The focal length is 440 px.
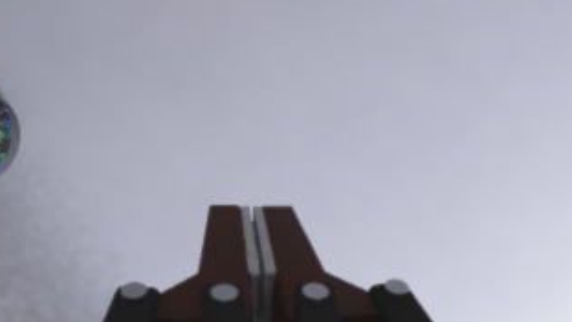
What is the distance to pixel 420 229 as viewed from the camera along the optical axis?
0.323m

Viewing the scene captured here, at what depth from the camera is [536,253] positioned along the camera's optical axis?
13.20 inches

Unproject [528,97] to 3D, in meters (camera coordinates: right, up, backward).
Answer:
(0.215, 0.053, -0.343)

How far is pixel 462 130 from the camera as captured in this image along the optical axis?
333 mm

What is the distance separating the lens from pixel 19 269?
0.285 metres

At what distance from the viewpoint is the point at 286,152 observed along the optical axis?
315 millimetres

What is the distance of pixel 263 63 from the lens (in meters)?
0.317

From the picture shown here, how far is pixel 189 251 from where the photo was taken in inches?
11.90

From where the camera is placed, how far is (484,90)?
33.8 centimetres

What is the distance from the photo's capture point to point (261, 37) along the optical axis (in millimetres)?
318
